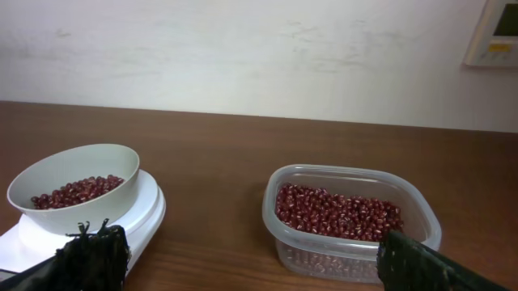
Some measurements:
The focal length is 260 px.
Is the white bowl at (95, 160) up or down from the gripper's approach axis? Shift down.
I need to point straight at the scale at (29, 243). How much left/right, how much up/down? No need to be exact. Approximately 0.23 m left and 0.13 m down.
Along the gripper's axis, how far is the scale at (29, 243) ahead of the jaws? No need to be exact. Roughly 0.13 m ahead of the tips.
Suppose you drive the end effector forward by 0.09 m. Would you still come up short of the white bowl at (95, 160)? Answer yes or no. Yes.
